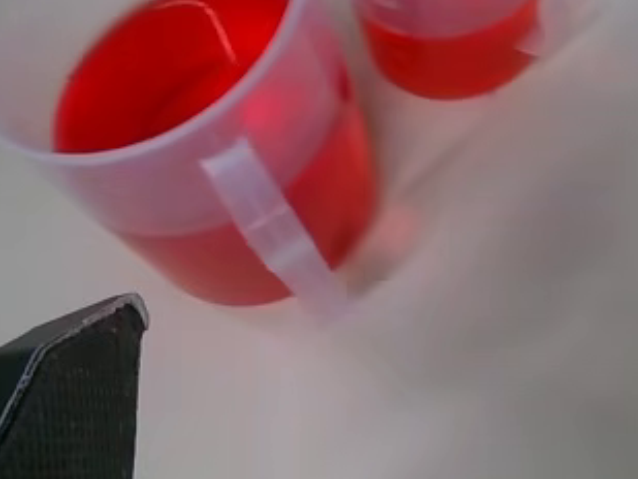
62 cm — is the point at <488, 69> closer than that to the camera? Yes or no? yes
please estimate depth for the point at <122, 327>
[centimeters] 9.8 cm
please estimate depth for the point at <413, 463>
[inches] 8.9 in
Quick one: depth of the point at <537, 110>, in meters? 0.268 m
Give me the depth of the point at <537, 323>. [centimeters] 23.8 cm
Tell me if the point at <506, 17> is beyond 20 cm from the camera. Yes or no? yes
